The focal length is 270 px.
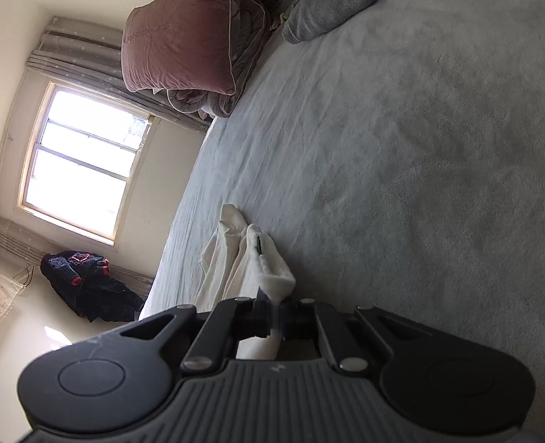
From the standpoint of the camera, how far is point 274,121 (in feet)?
1.206

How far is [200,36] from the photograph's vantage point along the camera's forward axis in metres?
0.570

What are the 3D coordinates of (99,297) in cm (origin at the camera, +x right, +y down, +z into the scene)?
(-161.1, 70.0, 201.2)

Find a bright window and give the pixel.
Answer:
(85, 161)

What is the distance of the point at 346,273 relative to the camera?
146mm

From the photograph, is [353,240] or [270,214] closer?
[353,240]

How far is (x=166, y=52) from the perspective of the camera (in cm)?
62.6

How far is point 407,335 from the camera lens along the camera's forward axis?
0.069 m

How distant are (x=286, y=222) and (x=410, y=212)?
0.130 meters

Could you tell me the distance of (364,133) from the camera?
0.170 metres

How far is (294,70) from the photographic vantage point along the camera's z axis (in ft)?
1.202

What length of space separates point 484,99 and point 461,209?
0.058m

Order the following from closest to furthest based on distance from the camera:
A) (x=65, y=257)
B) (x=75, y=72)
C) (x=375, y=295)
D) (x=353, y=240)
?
(x=375, y=295), (x=353, y=240), (x=75, y=72), (x=65, y=257)

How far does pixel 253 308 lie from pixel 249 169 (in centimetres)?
32.3

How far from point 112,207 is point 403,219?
281.9 centimetres

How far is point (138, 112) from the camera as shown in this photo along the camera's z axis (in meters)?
2.140

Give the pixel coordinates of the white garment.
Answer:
(238, 264)

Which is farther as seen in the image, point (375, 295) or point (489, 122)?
point (375, 295)

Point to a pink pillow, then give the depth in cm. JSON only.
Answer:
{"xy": [177, 40], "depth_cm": 58.7}

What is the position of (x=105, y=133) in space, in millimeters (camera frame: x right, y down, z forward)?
(-1662, -877, 2161)
